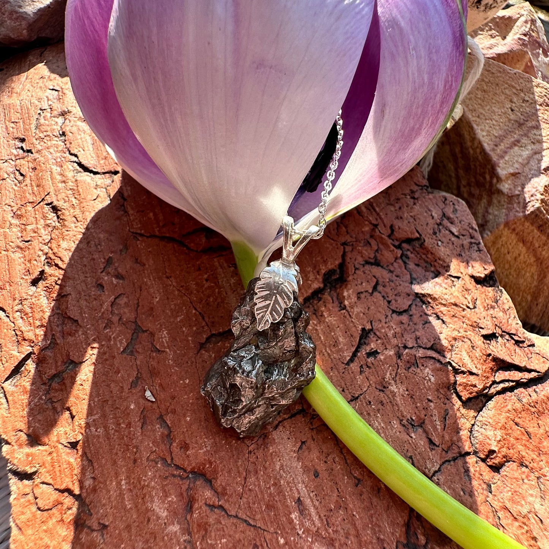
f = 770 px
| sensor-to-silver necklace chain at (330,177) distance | 116 mm |
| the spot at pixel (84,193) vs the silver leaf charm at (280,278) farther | the spot at pixel (84,193) |
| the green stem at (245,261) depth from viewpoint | 125 mm |
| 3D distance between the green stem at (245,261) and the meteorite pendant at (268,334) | 16 mm |
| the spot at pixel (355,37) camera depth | 102 mm |
